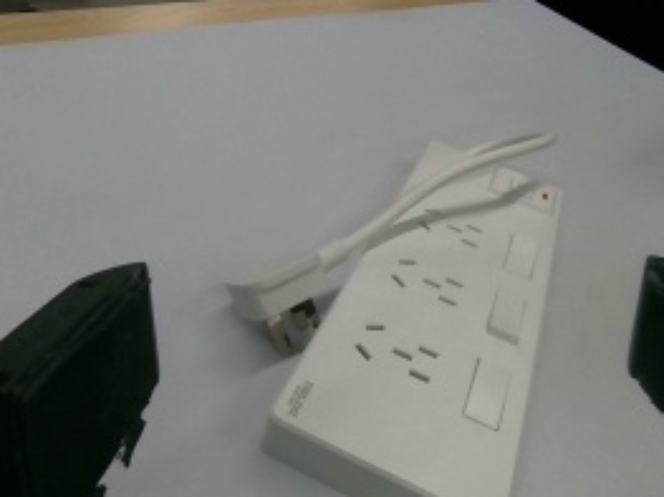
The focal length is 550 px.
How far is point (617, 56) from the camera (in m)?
0.582
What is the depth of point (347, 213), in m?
0.310
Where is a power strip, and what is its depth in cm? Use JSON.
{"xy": [397, 415], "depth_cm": 19.6}
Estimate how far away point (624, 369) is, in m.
0.264
